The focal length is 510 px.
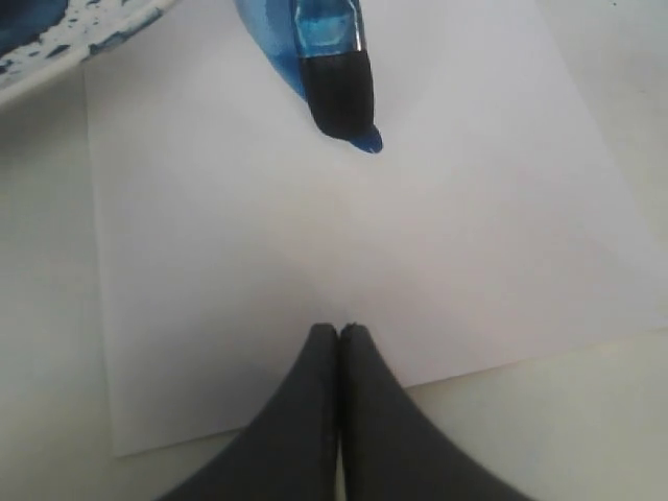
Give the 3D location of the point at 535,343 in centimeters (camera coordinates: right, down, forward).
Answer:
(6.3, 3.6, 16.0)

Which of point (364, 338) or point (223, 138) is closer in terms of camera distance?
point (364, 338)

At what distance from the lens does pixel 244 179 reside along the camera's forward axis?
0.143 meters

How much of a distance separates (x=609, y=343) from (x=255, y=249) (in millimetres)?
124

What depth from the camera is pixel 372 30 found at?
0.197 m

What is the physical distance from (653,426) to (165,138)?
17.3 centimetres

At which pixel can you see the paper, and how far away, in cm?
(438, 261), 15.9 cm

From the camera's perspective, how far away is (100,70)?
0.140m

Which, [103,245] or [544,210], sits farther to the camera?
[544,210]

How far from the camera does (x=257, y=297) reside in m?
0.129

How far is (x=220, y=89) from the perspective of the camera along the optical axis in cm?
15.5

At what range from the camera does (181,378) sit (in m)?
0.113

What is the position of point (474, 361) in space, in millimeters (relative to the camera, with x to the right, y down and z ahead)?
(41, 38, 147)

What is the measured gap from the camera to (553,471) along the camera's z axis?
0.142 m

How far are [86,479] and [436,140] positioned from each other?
0.471 ft

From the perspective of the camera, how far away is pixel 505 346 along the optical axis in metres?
0.155

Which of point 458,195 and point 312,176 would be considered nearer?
point 312,176

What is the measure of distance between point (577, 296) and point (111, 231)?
148 millimetres
